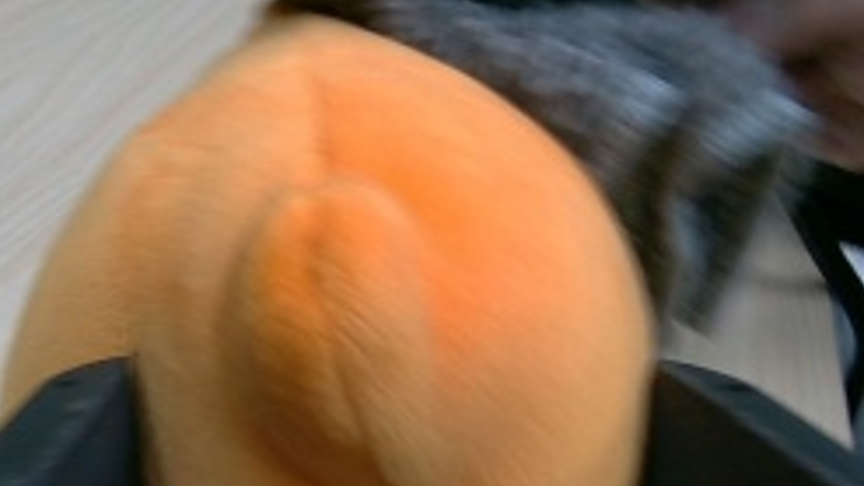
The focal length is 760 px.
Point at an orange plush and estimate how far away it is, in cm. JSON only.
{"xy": [351, 393], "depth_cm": 7.5}
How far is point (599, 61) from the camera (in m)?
0.119
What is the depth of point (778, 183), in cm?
12.5
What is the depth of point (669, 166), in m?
0.120
